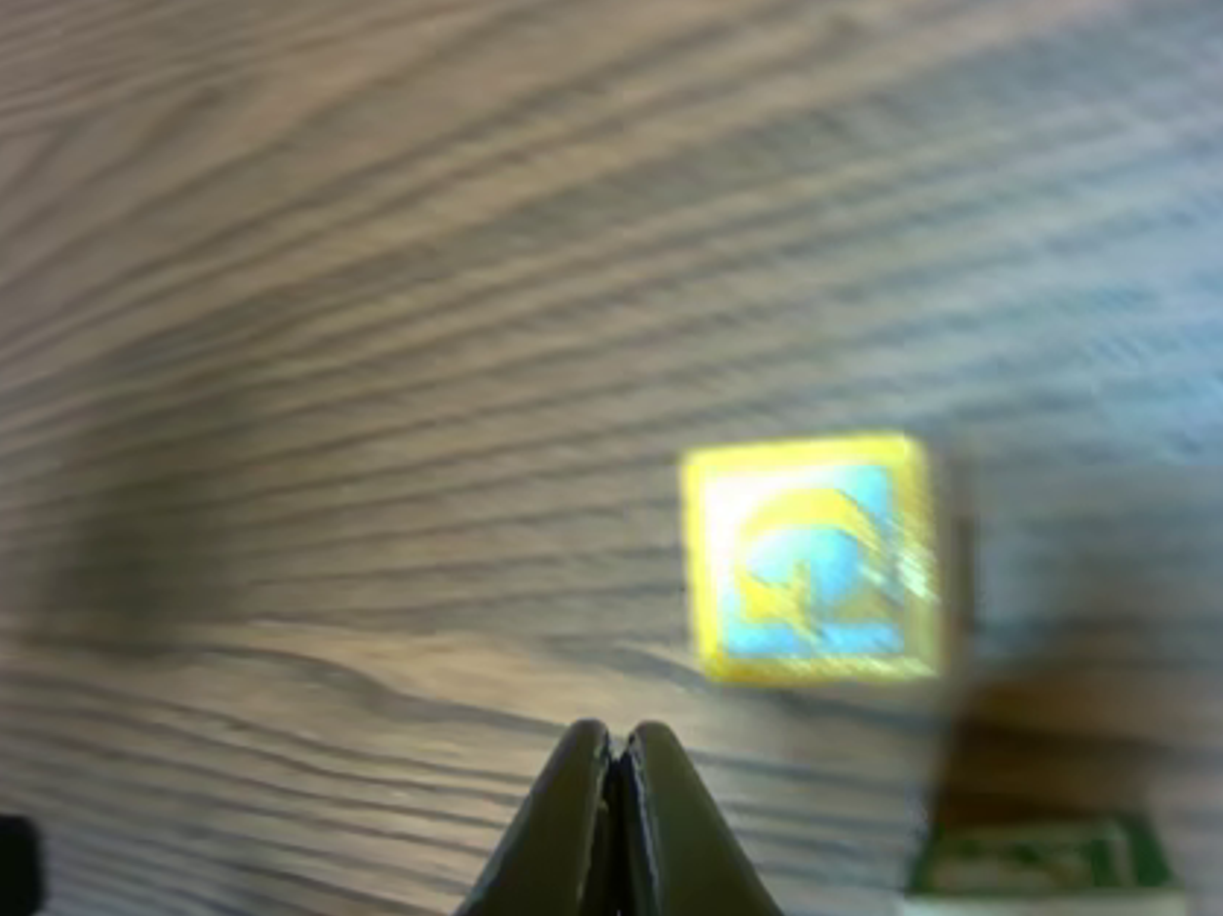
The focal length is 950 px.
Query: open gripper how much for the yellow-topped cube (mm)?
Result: 30 mm
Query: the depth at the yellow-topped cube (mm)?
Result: 115 mm
